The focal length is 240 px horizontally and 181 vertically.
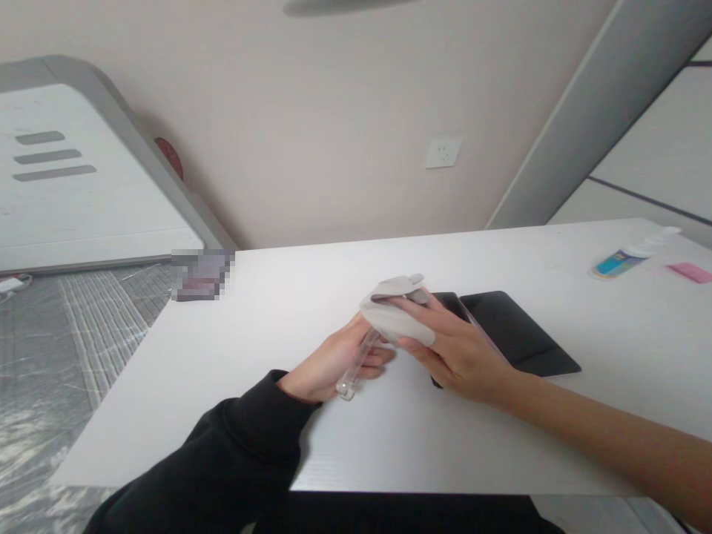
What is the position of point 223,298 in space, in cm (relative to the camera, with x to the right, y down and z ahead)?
(-23.4, 7.4, 39.0)

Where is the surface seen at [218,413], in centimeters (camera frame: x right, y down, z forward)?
(-12.7, 18.2, 20.1)

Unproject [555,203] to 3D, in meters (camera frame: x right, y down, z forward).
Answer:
(0.554, -0.237, 0.741)

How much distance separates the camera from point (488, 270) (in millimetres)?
431

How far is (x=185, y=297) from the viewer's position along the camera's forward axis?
38.2 cm

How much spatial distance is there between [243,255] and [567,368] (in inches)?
21.29

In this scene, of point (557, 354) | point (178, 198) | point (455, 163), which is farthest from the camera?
point (455, 163)

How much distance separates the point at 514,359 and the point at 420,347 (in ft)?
0.529

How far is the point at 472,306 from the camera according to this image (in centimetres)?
35.6

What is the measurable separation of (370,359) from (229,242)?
0.756m

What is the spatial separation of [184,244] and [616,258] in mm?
974

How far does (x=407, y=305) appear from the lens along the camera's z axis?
0.801 ft

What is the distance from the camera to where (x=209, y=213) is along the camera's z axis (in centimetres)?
68.7

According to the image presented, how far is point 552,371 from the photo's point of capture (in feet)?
0.928

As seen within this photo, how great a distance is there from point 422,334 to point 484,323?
170 mm

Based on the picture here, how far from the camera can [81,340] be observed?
1.694 ft

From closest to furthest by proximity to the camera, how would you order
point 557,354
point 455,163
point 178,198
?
1. point 557,354
2. point 178,198
3. point 455,163

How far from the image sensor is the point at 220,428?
18.9 centimetres

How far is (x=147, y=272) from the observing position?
69.9 centimetres

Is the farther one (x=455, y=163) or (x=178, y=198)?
(x=455, y=163)

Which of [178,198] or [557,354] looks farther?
[178,198]

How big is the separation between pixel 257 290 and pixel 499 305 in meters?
0.376
